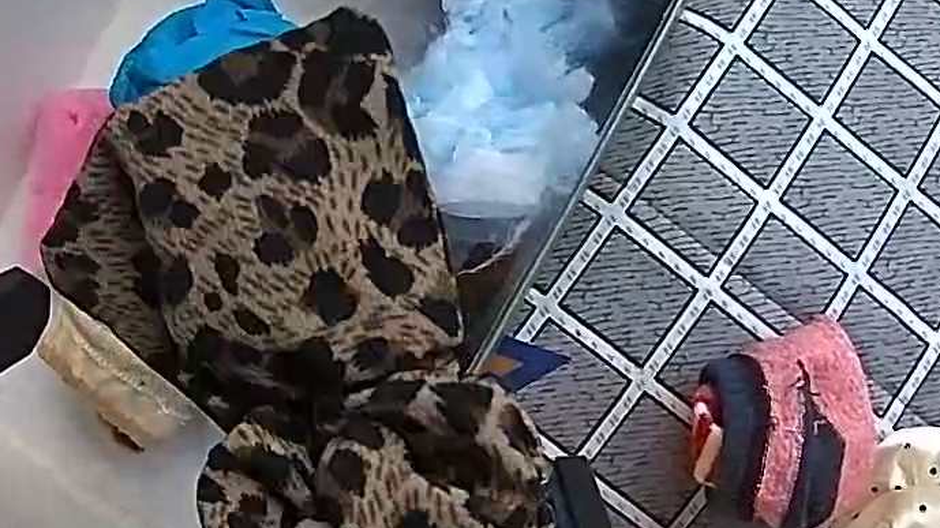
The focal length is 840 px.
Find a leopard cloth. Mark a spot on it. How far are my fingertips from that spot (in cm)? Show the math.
Where the fingertips would meet: at (440, 494), depth ≈ 12.9 cm
Leopard cloth: at (291, 276), depth ≈ 9.3 cm
Forward = object depth - fingertip depth = 9.3 - 12.9 = -3.6 cm
Right of the fingertips ≈ -1.7 cm
Down from the fingertips ≈ -3.5 cm
Straight-line distance = √(forward² + right² + down²) = √((-3.6)² + (-1.7)² + (-3.5)²) = 5.3 cm
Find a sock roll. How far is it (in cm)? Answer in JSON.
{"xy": [782, 426], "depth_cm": 23.1}
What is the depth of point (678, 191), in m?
0.288
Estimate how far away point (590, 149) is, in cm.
20.5
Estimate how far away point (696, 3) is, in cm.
29.1
